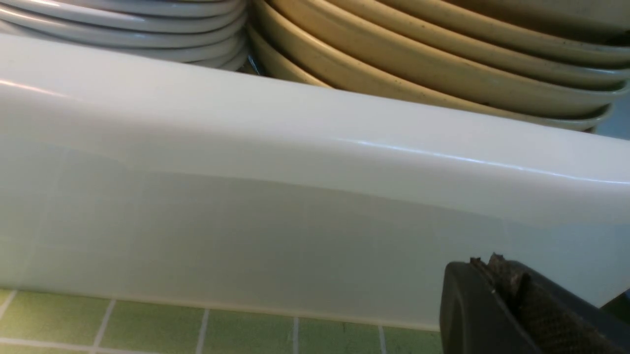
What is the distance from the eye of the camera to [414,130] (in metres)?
0.145

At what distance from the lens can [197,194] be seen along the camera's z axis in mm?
154

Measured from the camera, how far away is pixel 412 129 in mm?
145

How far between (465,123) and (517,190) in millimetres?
28

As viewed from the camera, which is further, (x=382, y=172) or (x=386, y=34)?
(x=386, y=34)

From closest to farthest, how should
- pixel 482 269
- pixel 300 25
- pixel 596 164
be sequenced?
pixel 482 269, pixel 596 164, pixel 300 25

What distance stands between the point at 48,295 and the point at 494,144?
204 millimetres

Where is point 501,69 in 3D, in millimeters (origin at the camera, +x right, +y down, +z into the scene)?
(79, -49, 192)

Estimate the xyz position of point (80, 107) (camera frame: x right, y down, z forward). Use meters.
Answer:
(-0.066, -0.021, 0.125)

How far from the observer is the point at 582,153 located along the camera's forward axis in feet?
0.510

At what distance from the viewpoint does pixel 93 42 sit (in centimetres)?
17.1

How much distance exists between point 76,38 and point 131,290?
113mm

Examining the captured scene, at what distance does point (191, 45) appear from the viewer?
19.8 cm

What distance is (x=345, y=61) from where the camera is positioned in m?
0.202

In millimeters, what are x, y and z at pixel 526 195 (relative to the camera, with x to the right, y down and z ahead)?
(69, 4, 147)

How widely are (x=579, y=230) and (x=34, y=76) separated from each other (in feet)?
0.616

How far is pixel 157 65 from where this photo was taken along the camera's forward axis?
14.0 centimetres

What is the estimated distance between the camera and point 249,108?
0.136m

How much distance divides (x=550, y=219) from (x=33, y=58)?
17.4cm

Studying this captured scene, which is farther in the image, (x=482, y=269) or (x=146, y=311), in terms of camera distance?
(x=146, y=311)

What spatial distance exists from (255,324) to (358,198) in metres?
0.102

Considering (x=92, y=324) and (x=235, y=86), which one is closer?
(x=235, y=86)

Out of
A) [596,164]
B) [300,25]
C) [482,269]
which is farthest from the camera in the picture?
[300,25]
